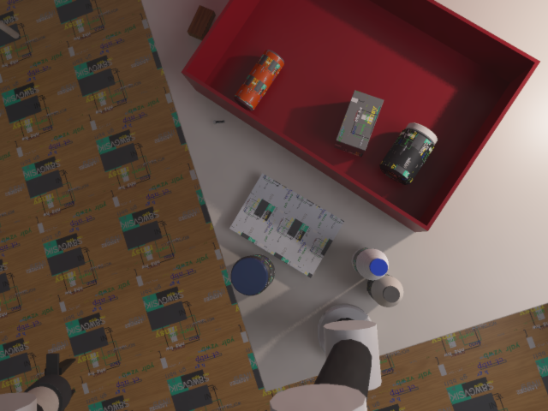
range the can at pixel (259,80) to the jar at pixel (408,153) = 360mm.
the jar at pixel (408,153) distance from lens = 944mm.
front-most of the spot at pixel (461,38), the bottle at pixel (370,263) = The bottle at pixel (370,263).
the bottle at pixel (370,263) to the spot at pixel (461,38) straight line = 539mm.
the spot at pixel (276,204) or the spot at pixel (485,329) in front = The spot at pixel (276,204).
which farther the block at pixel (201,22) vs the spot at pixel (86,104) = The spot at pixel (86,104).
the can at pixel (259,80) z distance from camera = 1011mm.
